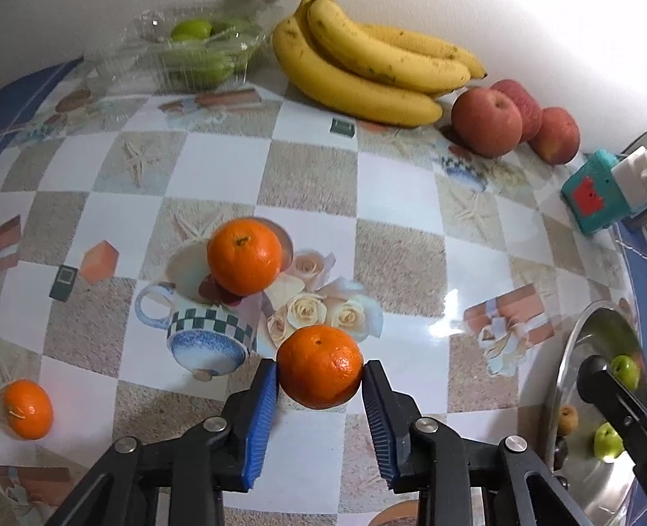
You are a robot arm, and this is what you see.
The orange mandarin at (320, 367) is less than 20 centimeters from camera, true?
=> yes
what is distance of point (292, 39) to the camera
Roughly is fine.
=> about 21 centimeters
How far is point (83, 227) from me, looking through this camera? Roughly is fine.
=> about 16 centimeters
